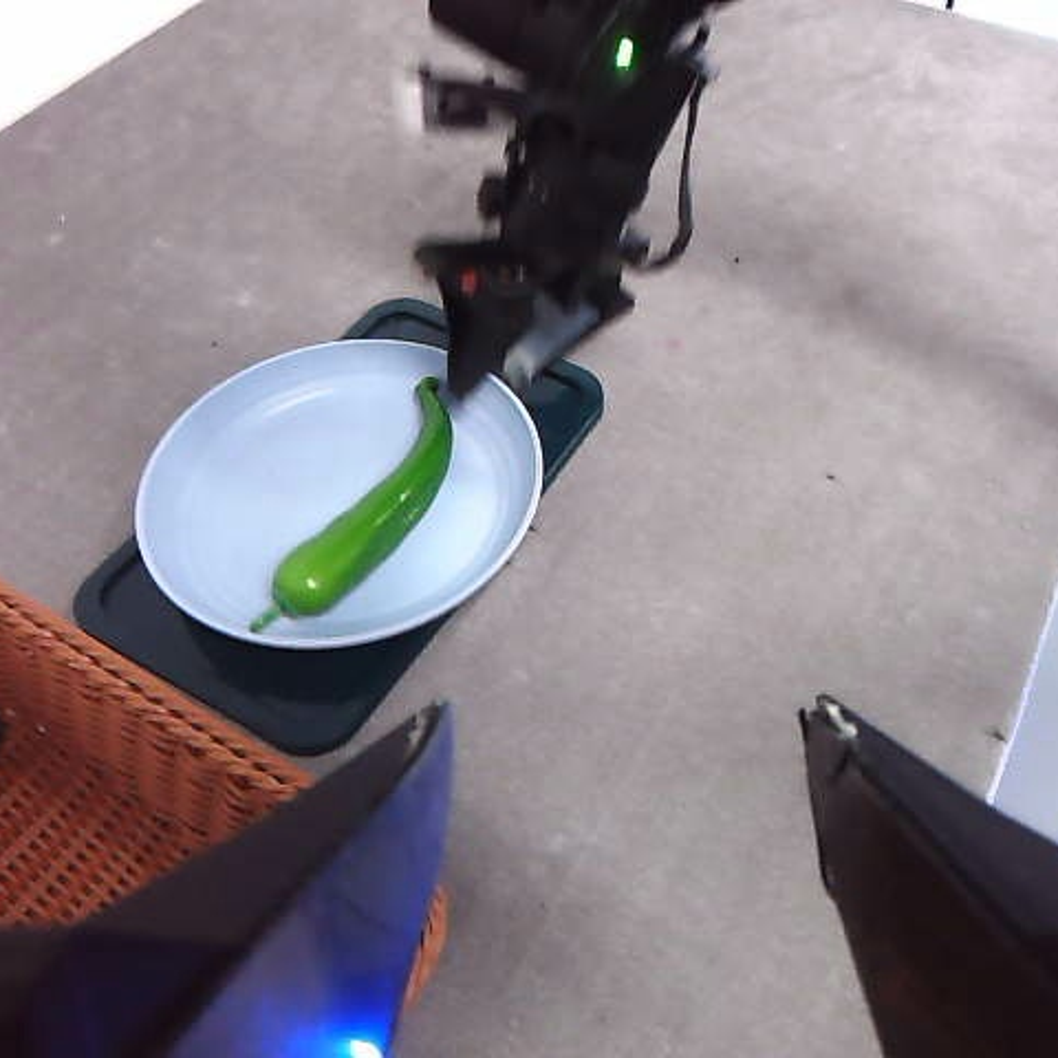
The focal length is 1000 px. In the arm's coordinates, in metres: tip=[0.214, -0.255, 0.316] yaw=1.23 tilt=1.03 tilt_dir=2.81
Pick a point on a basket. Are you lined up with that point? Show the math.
Basket: pixel (65, 761)
Spot straight below the gripper: below the image
Gap right in the image ≈ -0.256 m
Gap up in the image ≈ 0.135 m
Image right, in the arm's axes = (cos(yaw), sin(yaw)) = (cos(1.23), sin(1.23)) = (0.334, 0.942)
Image up, in the arm's axes = (-sin(yaw), cos(yaw)) = (-0.942, 0.334)
Move = gap right * image right + gap up * image up = -0.256 * (0.334, 0.942) + 0.135 * (-0.942, 0.334) = (-0.213, -0.196) m
Target = tip + move = (0.214, -0.255) + (-0.213, -0.196) = (0.001, -0.451) m
Length of the move = sqrt((-0.213)^2 + (-0.196)^2) = 0.289 m
Lined up (within 0.02 m)? 0.289 >= 0.02, so no
